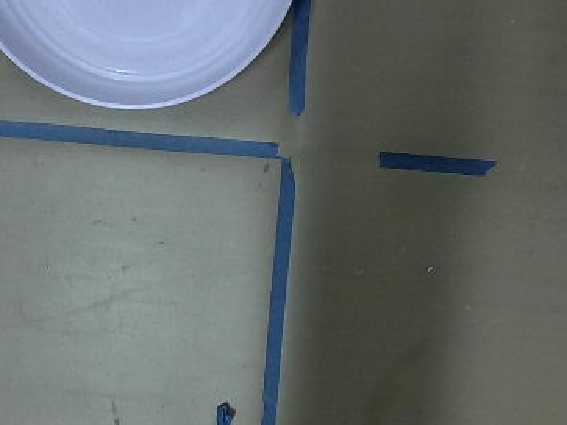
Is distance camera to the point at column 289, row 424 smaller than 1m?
Yes
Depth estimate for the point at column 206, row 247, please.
~0.467m
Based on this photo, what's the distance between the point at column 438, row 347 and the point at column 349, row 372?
~0.062m
